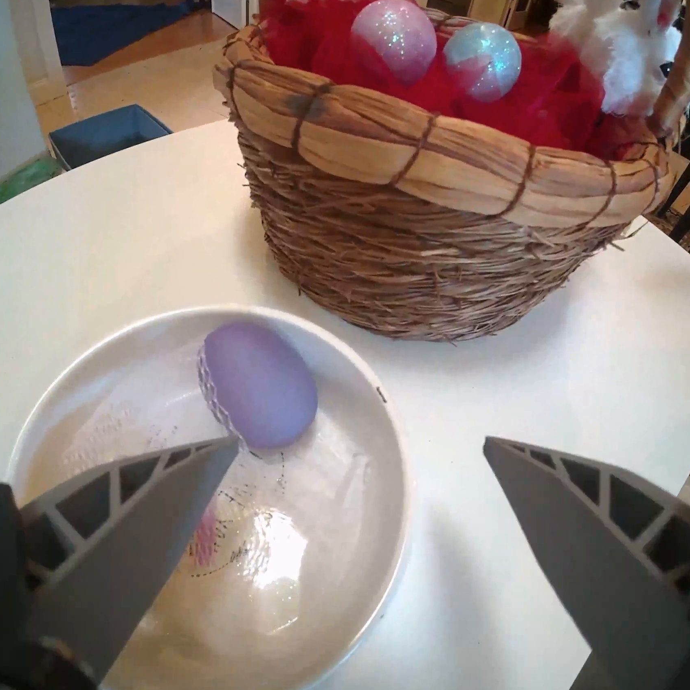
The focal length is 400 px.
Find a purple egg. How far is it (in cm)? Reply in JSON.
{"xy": [262, 385], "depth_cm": 14.5}
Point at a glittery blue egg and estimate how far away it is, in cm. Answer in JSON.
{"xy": [483, 60], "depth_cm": 17.4}
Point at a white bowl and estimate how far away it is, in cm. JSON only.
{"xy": [347, 540], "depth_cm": 14.5}
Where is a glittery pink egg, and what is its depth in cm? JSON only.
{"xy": [394, 39], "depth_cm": 15.8}
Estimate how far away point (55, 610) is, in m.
0.049
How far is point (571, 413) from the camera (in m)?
0.219
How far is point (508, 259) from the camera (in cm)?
16.2
